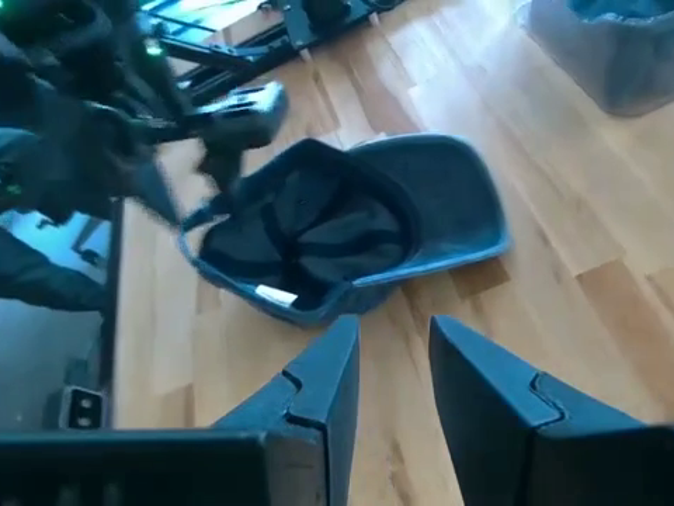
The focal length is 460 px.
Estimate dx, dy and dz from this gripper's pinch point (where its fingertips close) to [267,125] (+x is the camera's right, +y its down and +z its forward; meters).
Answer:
(-0.056, -0.094, 0.164)

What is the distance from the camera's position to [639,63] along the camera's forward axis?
1.184 ft

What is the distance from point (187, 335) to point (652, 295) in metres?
0.420

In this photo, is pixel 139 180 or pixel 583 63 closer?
pixel 139 180

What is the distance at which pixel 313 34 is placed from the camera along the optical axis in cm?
63.4

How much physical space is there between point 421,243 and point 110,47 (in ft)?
0.866

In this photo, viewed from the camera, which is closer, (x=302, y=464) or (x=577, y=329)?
(x=302, y=464)

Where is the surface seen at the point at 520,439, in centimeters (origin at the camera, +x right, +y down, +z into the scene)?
(2.5, 2.5, 6.0)

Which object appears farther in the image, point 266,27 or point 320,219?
point 266,27

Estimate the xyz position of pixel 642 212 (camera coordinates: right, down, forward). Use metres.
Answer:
(0.248, -0.033, 0.358)

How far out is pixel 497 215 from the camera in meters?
0.379

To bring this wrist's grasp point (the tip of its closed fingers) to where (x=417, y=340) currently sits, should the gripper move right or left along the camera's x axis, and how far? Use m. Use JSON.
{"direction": "right", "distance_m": 0.052}

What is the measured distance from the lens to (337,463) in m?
0.069

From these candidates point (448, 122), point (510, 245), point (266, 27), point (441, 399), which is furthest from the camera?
point (266, 27)

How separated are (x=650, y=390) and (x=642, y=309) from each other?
58mm

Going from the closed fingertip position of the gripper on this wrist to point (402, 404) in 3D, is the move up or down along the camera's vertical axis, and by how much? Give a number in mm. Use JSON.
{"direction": "down", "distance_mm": 100}

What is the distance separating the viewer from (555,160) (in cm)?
41.3

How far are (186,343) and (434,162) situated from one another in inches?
12.01

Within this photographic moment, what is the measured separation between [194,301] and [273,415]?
0.461m

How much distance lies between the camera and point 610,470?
0.042 meters

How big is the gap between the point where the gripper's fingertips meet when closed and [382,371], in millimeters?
281

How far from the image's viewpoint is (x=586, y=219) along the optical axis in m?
0.373

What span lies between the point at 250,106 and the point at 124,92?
2.79 inches

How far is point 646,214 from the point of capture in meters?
0.356

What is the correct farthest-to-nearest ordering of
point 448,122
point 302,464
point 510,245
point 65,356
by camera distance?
point 65,356
point 448,122
point 510,245
point 302,464

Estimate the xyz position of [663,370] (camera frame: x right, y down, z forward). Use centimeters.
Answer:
(22.3, 8.0, 29.9)

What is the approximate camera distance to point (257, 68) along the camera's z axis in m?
0.665
